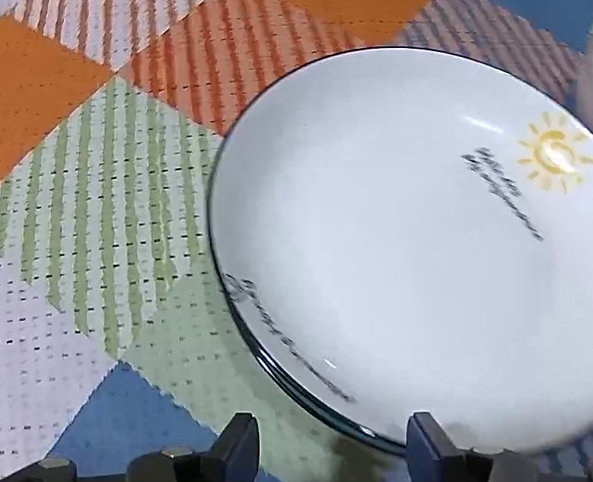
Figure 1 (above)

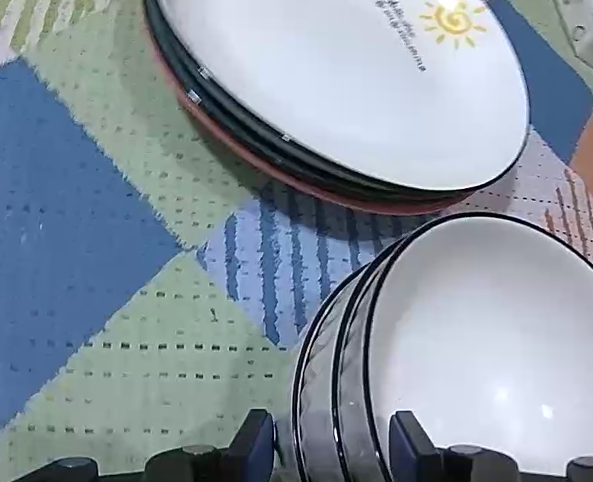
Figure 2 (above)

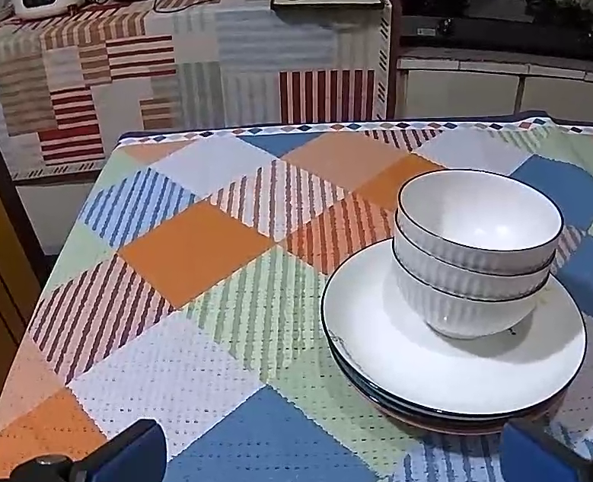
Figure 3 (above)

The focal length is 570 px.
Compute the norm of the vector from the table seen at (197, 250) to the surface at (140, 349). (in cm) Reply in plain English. About 13.8 cm, straight-line.
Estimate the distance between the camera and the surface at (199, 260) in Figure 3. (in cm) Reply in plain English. 55.9 cm or so.
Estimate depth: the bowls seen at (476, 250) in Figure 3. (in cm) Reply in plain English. It's about 33.8 cm away.
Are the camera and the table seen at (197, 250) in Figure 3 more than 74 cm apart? no
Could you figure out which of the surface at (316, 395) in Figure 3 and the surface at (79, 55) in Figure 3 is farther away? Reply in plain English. The surface at (79, 55) in Figure 3 is further.
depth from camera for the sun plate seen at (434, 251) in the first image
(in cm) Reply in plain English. Somewhere near 25.0 cm.
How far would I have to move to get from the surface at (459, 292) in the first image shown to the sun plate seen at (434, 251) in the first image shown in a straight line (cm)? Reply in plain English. Roughly 2.2 cm in a straight line.
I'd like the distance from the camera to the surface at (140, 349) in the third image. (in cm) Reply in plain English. Approximately 46.5 cm.
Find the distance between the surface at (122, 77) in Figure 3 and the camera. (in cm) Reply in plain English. Somewhere near 144.5 cm.
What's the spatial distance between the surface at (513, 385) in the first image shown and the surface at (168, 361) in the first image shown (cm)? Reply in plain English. Estimated: 14.7 cm.
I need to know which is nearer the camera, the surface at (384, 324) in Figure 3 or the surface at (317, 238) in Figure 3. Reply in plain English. Should be the surface at (384, 324) in Figure 3.
